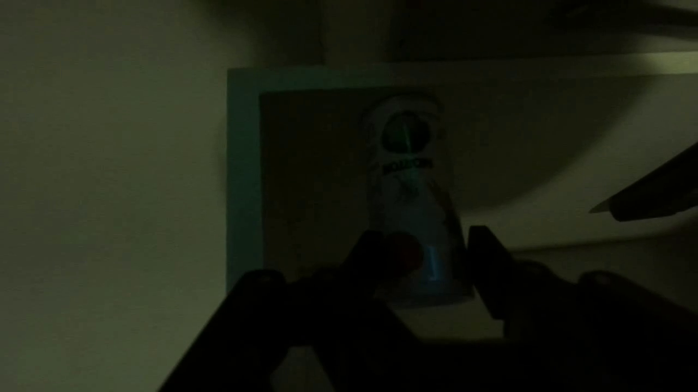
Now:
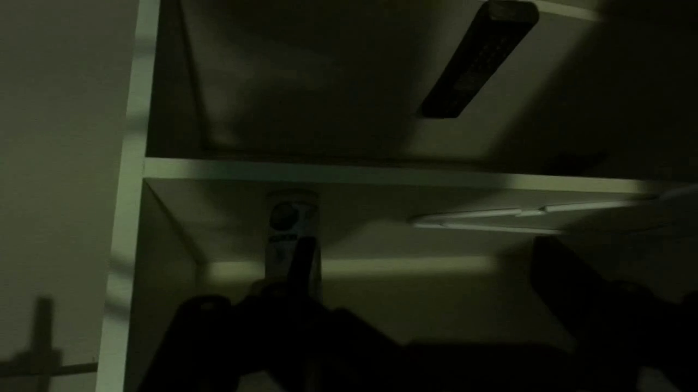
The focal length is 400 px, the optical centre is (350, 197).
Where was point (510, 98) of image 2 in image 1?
out of view
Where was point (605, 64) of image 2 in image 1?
out of view
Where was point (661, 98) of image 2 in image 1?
out of view
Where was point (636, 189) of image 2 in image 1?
out of view
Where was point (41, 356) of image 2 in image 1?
out of view
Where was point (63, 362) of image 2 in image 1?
out of view
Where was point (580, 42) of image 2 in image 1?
out of view
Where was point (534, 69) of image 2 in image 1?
out of view
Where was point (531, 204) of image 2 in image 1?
out of view
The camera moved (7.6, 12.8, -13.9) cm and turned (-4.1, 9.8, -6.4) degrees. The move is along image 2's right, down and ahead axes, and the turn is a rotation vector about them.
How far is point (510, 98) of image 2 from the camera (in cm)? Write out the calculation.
Match in image 1: out of view, so can't triangulate
Estimated depth ≈ 55.5 cm
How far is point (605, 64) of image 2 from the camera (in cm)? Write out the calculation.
Match in image 1: out of view, so can't triangulate
Estimated depth ≈ 48.6 cm
